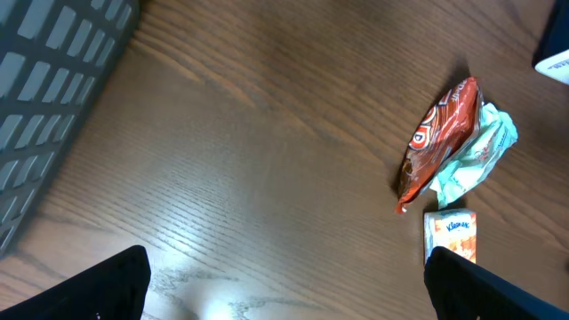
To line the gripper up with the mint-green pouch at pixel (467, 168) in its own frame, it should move 19.0 cm to the right and 6.7 cm down.
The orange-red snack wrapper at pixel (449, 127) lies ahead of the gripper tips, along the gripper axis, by 22.5 cm.
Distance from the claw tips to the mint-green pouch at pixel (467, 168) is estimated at 28.1 cm.
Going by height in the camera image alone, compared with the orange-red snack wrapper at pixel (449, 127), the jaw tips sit lower.
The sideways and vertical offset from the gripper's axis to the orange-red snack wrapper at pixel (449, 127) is 17.6 cm to the right and 3.2 cm down.
